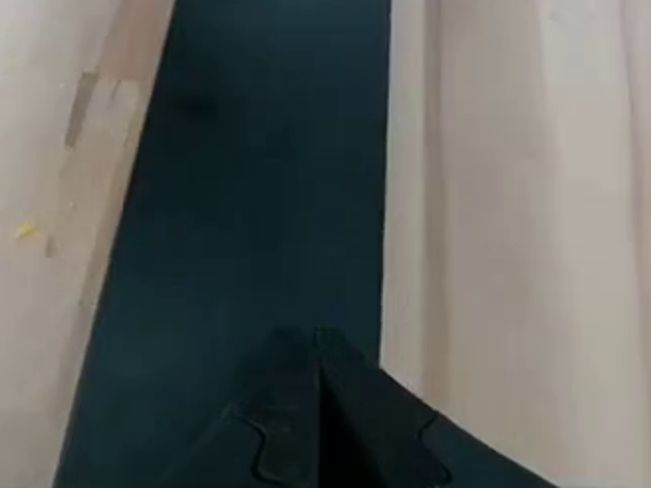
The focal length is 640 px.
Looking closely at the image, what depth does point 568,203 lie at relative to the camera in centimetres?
17.6

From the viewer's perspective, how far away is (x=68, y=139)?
0.493 ft

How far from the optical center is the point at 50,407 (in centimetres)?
12.5

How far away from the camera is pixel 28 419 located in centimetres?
12.3

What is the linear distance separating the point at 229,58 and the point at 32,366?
0.09 m

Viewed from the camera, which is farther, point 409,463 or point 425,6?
point 425,6

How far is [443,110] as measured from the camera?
18.0 cm

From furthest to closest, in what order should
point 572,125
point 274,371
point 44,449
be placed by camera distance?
point 572,125 > point 44,449 > point 274,371

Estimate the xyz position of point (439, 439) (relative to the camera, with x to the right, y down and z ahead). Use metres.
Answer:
(0.012, 0.021, 0.070)

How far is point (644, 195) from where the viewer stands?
182 millimetres

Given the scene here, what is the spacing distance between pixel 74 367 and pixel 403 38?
4.97 inches

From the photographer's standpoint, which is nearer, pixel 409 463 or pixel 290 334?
pixel 409 463

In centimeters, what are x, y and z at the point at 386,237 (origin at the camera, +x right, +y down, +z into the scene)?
(1.4, -0.2, 15.9)

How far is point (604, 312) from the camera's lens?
0.16 metres

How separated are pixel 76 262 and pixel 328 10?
0.317 ft

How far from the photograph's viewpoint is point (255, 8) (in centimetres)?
17.4

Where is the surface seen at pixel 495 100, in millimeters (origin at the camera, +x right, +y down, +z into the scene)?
(46, -40, 185)

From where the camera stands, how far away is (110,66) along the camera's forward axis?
16.1 centimetres

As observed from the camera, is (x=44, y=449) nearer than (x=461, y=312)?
Yes

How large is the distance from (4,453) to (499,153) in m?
0.14

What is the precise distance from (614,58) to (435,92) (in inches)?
2.36

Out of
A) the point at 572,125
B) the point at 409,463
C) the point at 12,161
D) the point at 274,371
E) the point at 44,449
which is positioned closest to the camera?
the point at 409,463

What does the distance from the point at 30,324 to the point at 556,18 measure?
173 millimetres
